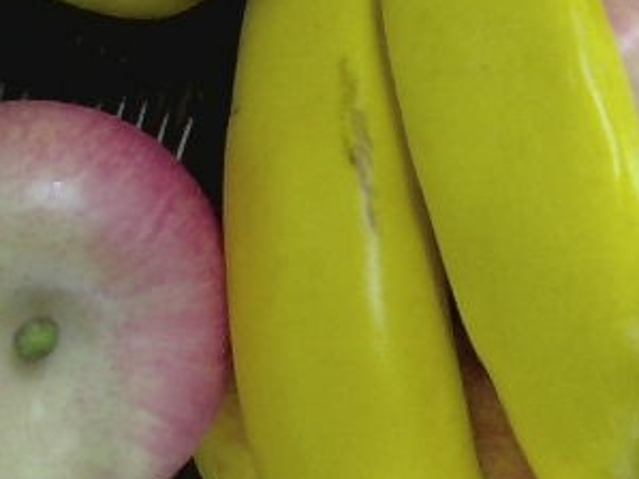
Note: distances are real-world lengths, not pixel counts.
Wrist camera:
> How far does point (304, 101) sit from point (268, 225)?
2.5 cm
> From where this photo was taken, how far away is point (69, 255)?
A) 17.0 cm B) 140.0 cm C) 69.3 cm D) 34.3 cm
A) 17.0 cm
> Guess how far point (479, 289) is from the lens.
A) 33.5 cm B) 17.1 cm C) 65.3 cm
B) 17.1 cm
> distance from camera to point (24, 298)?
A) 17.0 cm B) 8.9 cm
A) 17.0 cm
